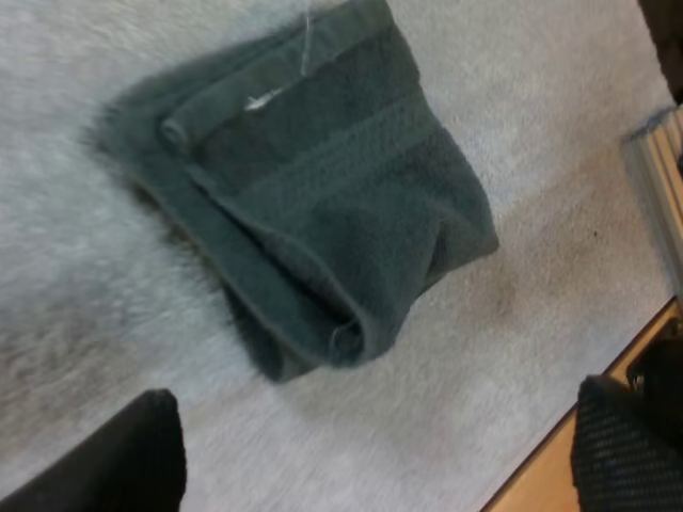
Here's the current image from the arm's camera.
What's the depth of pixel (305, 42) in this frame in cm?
~31.0cm
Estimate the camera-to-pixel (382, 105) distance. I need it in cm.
~33.1cm
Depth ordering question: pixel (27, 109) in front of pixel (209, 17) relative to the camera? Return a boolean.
True
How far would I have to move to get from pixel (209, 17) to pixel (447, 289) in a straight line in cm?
~17.8cm
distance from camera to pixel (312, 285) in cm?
~28.6cm
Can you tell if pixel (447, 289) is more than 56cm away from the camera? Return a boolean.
False
